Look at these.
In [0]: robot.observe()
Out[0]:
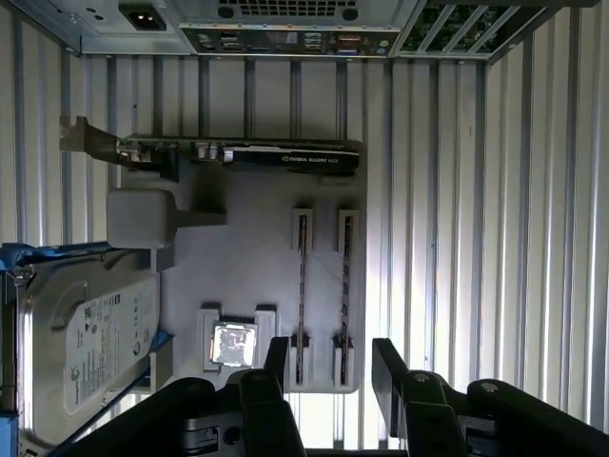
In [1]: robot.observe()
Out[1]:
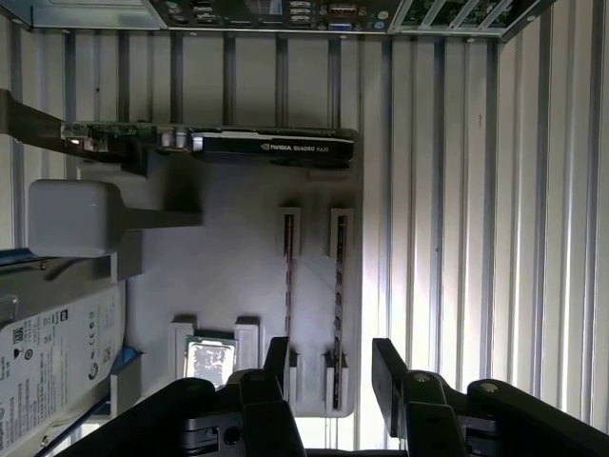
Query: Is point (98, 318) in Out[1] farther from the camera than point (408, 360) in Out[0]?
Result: No
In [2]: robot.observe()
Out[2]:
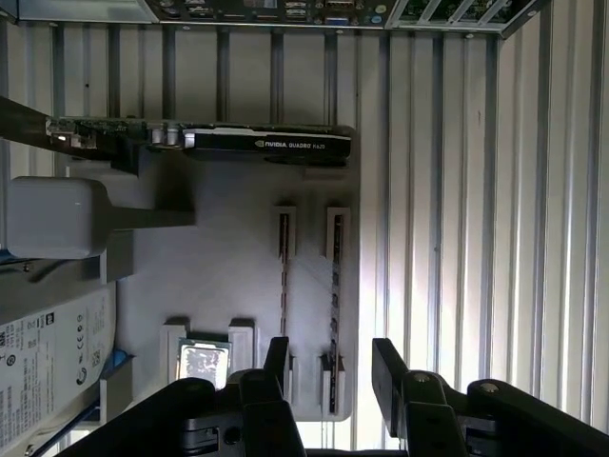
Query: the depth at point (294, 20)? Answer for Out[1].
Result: 249 mm
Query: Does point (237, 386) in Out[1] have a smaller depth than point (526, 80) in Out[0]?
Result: Yes
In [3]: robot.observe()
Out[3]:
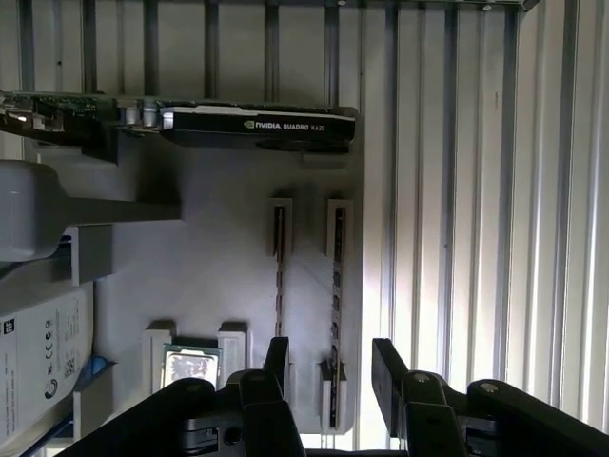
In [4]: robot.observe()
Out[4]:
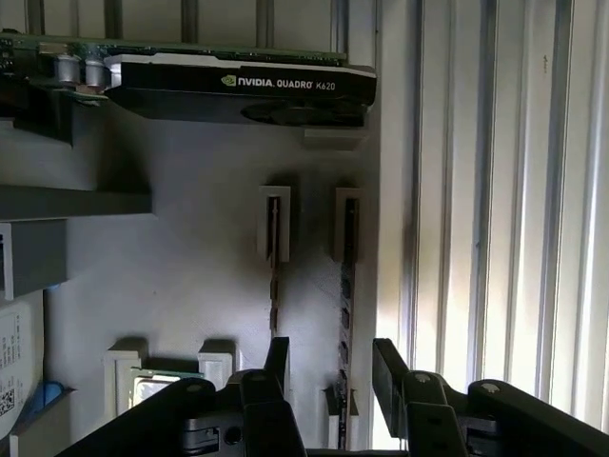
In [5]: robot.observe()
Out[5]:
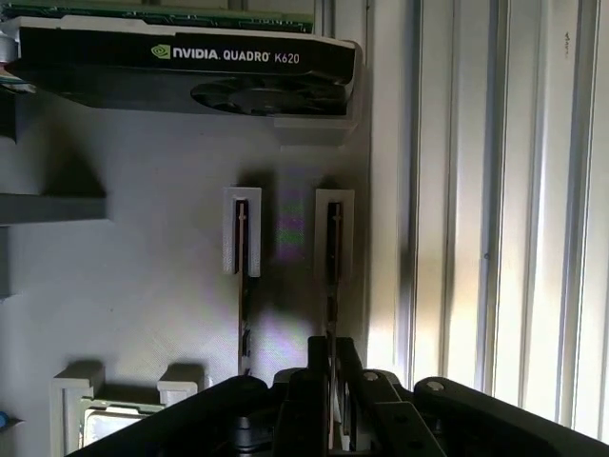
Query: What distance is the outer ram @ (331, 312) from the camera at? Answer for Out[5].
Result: 172 mm
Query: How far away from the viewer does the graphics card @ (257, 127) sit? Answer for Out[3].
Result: 168 mm
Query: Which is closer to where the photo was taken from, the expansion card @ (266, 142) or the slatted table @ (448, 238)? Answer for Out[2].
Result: The expansion card
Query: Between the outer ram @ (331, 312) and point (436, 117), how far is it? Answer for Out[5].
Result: 100 mm
